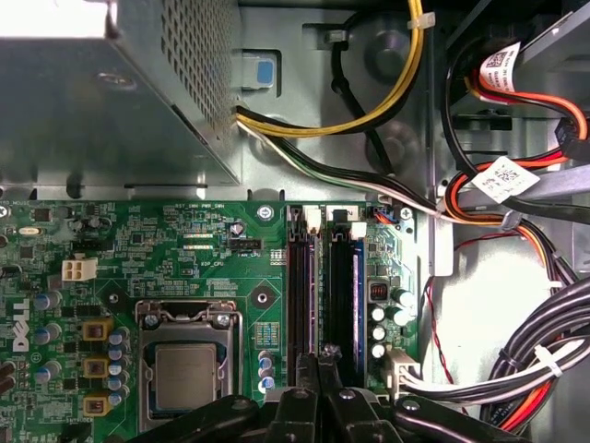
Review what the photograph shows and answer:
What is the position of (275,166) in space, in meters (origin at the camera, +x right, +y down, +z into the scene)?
(-0.010, -0.032, 0.198)

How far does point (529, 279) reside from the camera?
0.208 meters

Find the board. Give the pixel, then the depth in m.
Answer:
(184,241), 0.186 m

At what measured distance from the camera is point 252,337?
18.6 centimetres

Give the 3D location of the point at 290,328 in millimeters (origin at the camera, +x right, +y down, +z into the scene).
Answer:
(-1, 51, 184)

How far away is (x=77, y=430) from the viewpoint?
0.182m

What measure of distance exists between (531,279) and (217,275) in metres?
0.177

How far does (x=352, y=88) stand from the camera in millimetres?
201

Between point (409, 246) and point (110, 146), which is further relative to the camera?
point (409, 246)

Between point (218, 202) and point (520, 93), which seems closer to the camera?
point (520, 93)

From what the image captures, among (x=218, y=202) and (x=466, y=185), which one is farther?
(x=218, y=202)

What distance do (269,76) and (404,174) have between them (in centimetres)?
9.1

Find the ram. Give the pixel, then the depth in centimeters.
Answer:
(302, 277), 18.4 centimeters

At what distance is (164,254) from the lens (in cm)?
18.6

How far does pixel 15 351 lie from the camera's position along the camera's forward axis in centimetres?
18.2

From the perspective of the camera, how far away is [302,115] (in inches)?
7.88

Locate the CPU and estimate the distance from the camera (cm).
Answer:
(184,374), 17.9 cm

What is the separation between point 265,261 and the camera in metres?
0.187

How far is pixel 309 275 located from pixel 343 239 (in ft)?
0.083

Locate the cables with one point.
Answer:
(513,366)

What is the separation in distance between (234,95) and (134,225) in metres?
0.083
